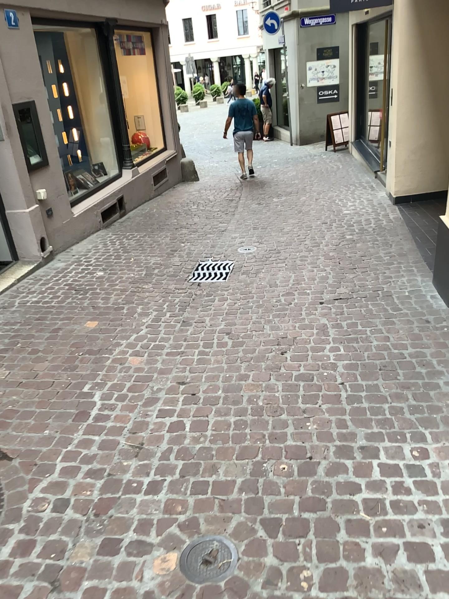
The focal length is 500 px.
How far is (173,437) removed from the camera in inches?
95.6

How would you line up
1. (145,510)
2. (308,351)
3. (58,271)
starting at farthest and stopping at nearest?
(58,271)
(308,351)
(145,510)

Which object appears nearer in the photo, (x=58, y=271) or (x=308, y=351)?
(x=308, y=351)

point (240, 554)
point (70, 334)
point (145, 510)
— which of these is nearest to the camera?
point (240, 554)

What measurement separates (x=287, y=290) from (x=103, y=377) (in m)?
1.72

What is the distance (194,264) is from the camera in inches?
193

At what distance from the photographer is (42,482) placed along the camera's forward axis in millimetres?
2199

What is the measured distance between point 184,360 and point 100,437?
32.4 inches

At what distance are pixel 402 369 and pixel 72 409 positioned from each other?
184 centimetres

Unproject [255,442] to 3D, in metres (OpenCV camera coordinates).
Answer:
(0.15, 0.70, 2.33)

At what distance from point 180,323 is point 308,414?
1452mm

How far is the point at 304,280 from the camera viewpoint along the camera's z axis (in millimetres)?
4219

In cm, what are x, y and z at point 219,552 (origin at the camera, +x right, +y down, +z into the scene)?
(-1, 93, 178)

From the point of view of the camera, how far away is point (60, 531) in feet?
6.37

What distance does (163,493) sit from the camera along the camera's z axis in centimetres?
208

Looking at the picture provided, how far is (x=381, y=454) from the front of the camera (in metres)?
2.16

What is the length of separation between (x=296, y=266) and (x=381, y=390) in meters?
2.10

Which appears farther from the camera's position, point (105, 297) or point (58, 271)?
point (58, 271)

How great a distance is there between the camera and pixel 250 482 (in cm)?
209

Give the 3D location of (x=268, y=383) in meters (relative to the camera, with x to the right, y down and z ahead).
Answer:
(0.26, 0.51, 2.79)

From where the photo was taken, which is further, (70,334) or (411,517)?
(70,334)

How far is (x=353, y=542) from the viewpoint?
68.8 inches

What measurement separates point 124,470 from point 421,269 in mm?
3039
